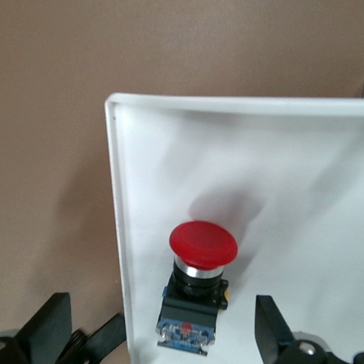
Operator: Estimate the distance between the camera and the button at column 196, row 295. Tell me briefly.
Robot: The button at column 196, row 295 sits about 178 millimetres away.
Operator: Which is closest to the camera between point column 345, row 209 and point column 43, row 312? Tell me briefly.
Robot: Should be point column 43, row 312.
Operator: What's nearer the camera in this picture, point column 84, row 121 or point column 77, row 265? Tell me briefly.
Robot: Point column 84, row 121.
Operator: What's the camera depth reading for point column 83, row 126? Tell me briefly.
Robot: Somewhere near 331 millimetres.
